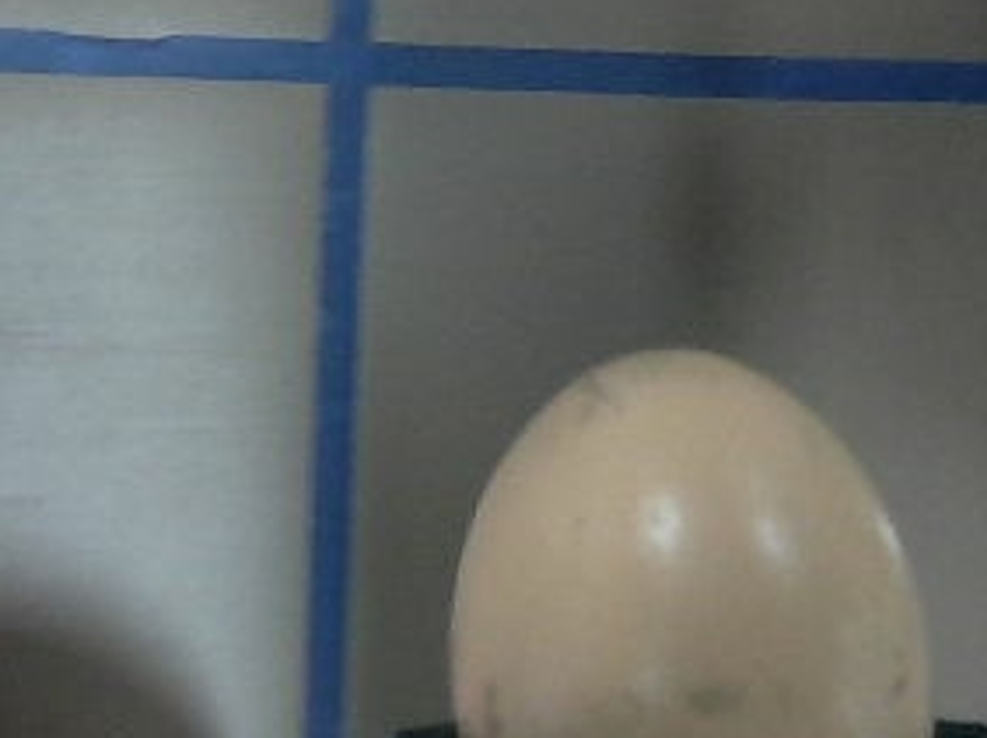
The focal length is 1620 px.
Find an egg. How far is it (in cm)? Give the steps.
Position in the image: (687, 631)
Edges: (453, 683), (925, 683)
Size in pixels = 925 - 453 = 472 px
Actual size ~ 4.3 cm
Distance = focal length * actual size / size in pixels = 1620 * 4.3 / 472 = 14.8 cm
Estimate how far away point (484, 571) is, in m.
0.152
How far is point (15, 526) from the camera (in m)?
0.380
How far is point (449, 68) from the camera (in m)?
0.373
